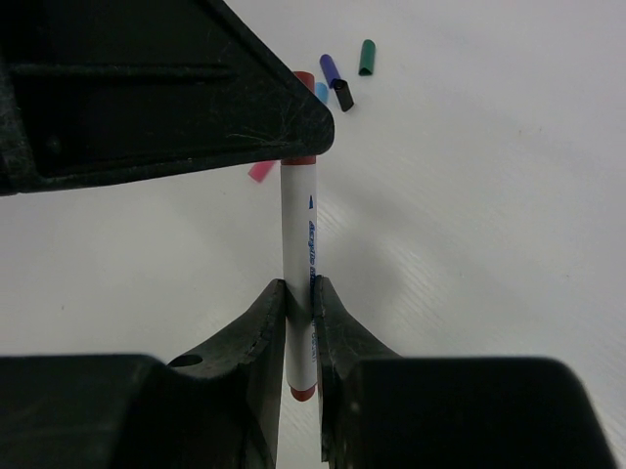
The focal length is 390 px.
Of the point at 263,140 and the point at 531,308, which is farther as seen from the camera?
the point at 531,308

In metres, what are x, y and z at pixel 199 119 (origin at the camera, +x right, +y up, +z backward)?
(-0.030, 0.030, -0.099)

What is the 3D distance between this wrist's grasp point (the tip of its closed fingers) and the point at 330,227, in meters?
0.165

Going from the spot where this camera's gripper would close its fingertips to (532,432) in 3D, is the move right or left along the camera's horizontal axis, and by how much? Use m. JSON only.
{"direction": "right", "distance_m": 0.023}

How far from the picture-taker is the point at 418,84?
1.060ft

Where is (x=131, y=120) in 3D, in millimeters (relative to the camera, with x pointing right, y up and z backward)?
(-44, 28, -91)

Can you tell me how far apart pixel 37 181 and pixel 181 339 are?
0.266 metres

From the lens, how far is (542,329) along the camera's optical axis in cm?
25.1

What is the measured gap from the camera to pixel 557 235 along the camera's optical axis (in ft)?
0.864

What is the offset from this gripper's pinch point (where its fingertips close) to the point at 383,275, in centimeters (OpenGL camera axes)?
(5.7, -0.9, -14.0)

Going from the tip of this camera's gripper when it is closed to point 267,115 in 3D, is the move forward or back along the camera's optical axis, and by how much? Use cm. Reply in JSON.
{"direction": "back", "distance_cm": 4.2}

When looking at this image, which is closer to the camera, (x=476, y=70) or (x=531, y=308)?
(x=531, y=308)

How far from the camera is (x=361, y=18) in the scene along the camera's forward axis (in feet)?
1.170

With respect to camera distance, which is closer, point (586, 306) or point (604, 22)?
point (586, 306)

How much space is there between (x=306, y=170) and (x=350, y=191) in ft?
0.611

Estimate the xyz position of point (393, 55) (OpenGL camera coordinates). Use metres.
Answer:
(0.069, 0.160, -0.337)

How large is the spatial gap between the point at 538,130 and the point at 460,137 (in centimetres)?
5.5

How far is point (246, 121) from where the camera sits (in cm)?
10.5

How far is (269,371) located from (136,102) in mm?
71

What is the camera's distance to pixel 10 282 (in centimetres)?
39.0

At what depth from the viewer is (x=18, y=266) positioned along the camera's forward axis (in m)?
0.393

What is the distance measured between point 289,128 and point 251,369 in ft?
0.227

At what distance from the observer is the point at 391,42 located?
34.1 centimetres

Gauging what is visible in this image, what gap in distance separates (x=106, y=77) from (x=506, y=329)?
0.263 meters

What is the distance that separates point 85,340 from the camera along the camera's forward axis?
347mm

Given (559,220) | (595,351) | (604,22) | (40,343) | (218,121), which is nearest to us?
(218,121)

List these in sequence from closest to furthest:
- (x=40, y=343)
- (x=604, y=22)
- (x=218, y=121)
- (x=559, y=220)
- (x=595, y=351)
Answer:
(x=218, y=121), (x=595, y=351), (x=559, y=220), (x=604, y=22), (x=40, y=343)
